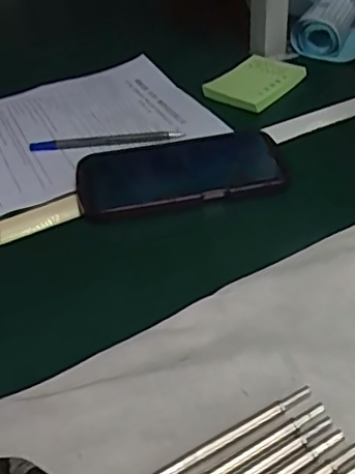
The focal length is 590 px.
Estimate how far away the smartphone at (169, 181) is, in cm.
49.1
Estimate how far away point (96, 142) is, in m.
0.547
